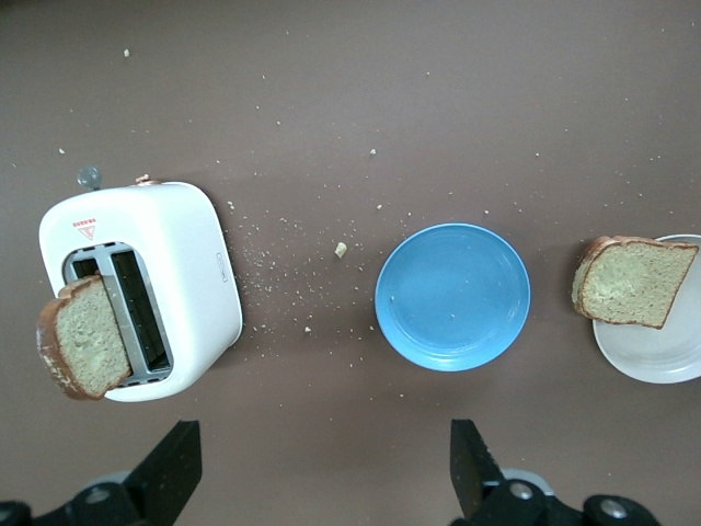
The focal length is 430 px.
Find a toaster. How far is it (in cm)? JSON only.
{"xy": [149, 235], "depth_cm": 40.8}
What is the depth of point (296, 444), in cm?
62.6
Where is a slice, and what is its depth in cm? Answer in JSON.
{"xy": [79, 339], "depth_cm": 38.1}
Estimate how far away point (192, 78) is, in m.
0.524
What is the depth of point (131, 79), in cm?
52.8
